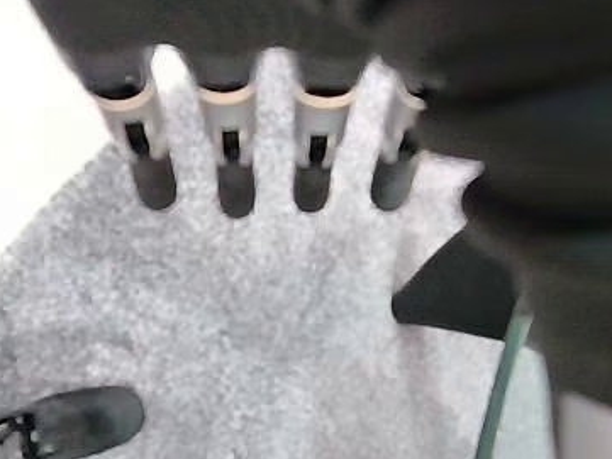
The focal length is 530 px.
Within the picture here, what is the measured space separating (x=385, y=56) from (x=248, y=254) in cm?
58.0

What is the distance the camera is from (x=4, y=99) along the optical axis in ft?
1.951

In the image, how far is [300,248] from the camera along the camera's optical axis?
2.201ft

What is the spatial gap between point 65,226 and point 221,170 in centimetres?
47.3

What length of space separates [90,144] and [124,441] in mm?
335

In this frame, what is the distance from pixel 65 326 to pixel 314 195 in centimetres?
45.6

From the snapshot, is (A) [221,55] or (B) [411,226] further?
(B) [411,226]

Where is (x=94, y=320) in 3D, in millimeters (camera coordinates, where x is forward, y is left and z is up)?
(548, 228, -98)

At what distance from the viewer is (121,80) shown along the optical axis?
4.15 inches

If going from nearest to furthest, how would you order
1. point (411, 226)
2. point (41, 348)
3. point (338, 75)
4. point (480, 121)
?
point (480, 121), point (338, 75), point (41, 348), point (411, 226)

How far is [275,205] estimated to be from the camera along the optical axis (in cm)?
67.4

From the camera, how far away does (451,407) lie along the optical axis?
0.689 meters

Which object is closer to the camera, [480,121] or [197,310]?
[480,121]

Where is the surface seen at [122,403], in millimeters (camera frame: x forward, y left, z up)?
(513, 190, -180)

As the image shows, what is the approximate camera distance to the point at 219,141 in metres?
0.149

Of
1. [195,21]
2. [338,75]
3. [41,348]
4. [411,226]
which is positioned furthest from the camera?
[411,226]

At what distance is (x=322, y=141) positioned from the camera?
14.8 centimetres

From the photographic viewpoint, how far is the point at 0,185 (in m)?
0.563

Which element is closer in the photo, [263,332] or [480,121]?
[480,121]

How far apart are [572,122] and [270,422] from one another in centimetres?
58.4

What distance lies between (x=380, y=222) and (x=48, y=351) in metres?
0.446

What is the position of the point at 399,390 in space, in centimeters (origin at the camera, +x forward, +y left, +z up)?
(66.7, -12.3, -21.0)

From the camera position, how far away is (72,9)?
0.077 metres
